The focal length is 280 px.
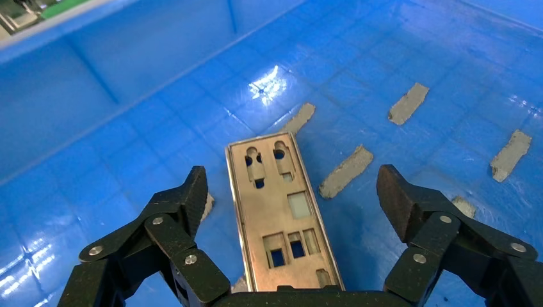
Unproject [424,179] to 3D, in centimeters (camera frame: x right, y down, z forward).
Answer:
(10.2, 1.5, 18.5)

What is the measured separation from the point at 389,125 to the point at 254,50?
13.9cm

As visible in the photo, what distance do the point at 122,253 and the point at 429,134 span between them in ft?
0.672

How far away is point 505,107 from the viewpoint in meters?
0.210

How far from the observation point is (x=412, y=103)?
21.9 cm

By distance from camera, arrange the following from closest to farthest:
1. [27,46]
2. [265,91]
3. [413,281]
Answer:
[413,281]
[27,46]
[265,91]

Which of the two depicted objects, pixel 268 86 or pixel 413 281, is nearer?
pixel 413 281

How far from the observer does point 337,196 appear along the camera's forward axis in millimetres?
188

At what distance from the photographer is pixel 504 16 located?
10.20 inches

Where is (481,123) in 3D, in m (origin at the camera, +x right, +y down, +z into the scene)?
(0.155, -0.025, 0.205)

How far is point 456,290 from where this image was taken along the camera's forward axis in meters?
0.155

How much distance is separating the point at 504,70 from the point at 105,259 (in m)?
0.303

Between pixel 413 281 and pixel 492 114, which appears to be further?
pixel 492 114

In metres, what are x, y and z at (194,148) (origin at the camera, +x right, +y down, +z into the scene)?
(-0.058, -0.006, 0.209)

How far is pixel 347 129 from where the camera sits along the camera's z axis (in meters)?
0.210

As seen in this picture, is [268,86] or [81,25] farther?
[268,86]

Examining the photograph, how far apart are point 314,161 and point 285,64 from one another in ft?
0.329

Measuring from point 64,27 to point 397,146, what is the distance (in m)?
0.229

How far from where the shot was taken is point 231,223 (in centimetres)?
17.9

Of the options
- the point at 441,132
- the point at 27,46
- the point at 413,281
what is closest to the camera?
the point at 413,281

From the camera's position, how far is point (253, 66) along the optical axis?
0.249m

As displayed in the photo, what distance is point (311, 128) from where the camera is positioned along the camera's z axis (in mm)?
212

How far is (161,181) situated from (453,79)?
0.802 feet
